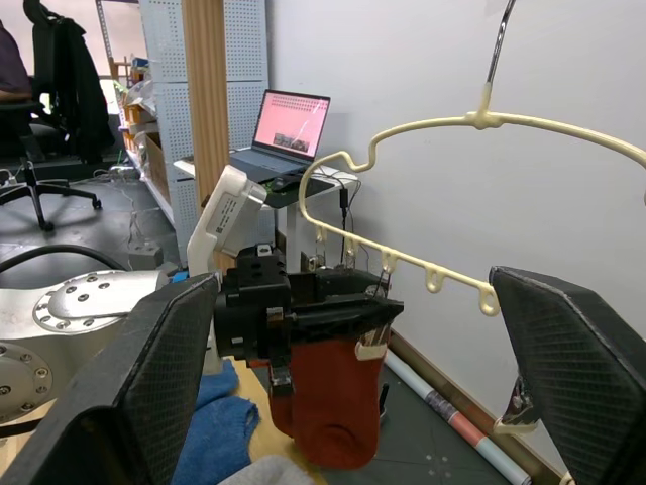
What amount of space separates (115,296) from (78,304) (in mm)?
18

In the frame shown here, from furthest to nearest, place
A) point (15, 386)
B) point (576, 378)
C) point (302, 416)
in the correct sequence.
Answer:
1. point (302, 416)
2. point (15, 386)
3. point (576, 378)

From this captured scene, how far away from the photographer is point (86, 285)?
0.22 metres

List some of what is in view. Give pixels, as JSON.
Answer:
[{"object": "rust red ankle sock", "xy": [329, 404]}]

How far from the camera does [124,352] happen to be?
0.07 metres

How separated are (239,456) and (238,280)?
25.6 cm

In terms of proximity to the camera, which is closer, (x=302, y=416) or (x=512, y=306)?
(x=512, y=306)

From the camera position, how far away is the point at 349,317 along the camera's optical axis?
0.758 ft

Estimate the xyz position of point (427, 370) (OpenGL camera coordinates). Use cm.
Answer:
(32.8, -41.0, -123.4)

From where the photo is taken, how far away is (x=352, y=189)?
1.22 meters

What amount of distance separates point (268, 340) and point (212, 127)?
0.39 meters

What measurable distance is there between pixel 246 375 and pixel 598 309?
0.45m

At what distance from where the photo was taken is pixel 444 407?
1.13m

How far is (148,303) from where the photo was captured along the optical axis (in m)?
0.08

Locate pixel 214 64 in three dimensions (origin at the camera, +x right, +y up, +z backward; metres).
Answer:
(-0.135, 0.217, -0.486)

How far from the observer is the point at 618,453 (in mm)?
63

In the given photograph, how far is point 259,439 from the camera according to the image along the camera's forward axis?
404mm

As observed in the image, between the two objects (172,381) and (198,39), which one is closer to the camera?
(172,381)
